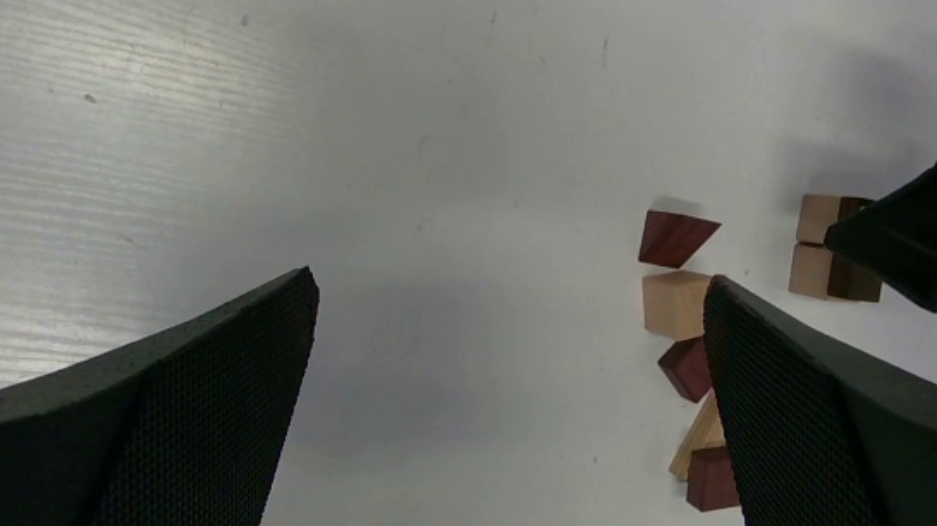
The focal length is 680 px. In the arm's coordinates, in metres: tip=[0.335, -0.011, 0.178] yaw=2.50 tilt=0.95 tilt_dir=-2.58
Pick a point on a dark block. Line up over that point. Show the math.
Dark block: pixel (674, 239)
Where the gripper would land: (355, 233)
Offset right in the picture ≈ 0.166 m
Offset up in the picture ≈ -0.006 m
Picture right, in the arm's axes = (cos(yaw), sin(yaw)) = (cos(2.50), sin(2.50)) = (-0.801, 0.598)
Picture up, in the arm's axes = (-sin(yaw), cos(yaw)) = (-0.598, -0.801)
Move = offset right × picture right + offset up × picture up = 0.166 × (-0.801, 0.598) + (-0.006) × (-0.598, -0.801) = (-0.129, 0.104) m
Goal = tip + move = (0.335, -0.011) + (-0.129, 0.104) = (0.206, 0.093) m
Length of the move = √((-0.129)² + 0.104²) = 0.166 m
Lined up already (within 0.02 m)? 0.166 ≥ 0.02, so no
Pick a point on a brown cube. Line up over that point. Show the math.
Brown cube: pixel (712, 489)
Where the gripper would land: (355, 233)
Offset right in the picture ≈ 0.189 m
Offset up in the picture ≈ -0.143 m
Picture right, in the arm's axes = (cos(yaw), sin(yaw)) = (cos(2.50), sin(2.50)) = (-0.801, 0.598)
Picture up, in the arm's axes = (-sin(yaw), cos(yaw)) = (-0.598, -0.801)
Move = offset right × picture right + offset up × picture up = 0.189 × (-0.801, 0.598) + (-0.143) × (-0.598, -0.801) = (-0.066, 0.228) m
Goal = tip + move = (0.335, -0.011) + (-0.066, 0.228) = (0.269, 0.217) m
Length of the move = √((-0.066)² + 0.228²) = 0.237 m
Lined up already (within 0.02 m)? 0.237 ≥ 0.02, so no
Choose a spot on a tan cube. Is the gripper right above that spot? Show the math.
Tan cube: pixel (674, 296)
Where the gripper would land: (355, 233)
Offset right in the picture ≈ 0.158 m
Offset up in the picture ≈ -0.034 m
Picture right, in the arm's axes = (cos(yaw), sin(yaw)) = (cos(2.50), sin(2.50)) = (-0.801, 0.598)
Picture up, in the arm's axes = (-sin(yaw), cos(yaw)) = (-0.598, -0.801)
Move = offset right × picture right + offset up × picture up = 0.158 × (-0.801, 0.598) + (-0.034) × (-0.598, -0.801) = (-0.106, 0.122) m
Goal = tip + move = (0.335, -0.011) + (-0.106, 0.122) = (0.229, 0.111) m
Length of the move = √((-0.106)² + 0.122²) = 0.162 m
Lined up (within 0.02 m)? 0.162 ≥ 0.02, so no
